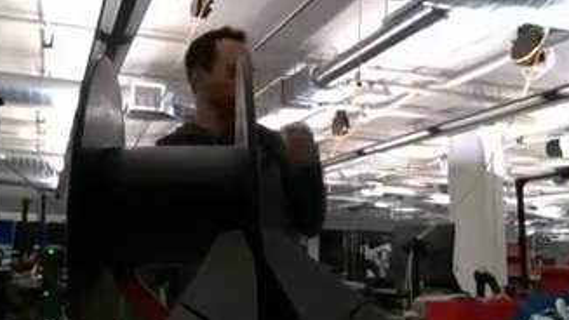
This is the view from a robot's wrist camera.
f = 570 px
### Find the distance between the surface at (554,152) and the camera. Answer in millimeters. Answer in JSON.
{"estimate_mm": 5045}

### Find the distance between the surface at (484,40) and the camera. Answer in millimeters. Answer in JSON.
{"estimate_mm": 4407}

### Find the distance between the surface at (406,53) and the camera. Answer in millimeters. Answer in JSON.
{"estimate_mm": 4513}

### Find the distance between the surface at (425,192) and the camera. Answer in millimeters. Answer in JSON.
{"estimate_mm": 5443}

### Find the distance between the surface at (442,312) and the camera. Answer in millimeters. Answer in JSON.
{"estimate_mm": 1605}

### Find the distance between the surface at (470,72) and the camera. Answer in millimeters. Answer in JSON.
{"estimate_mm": 4756}

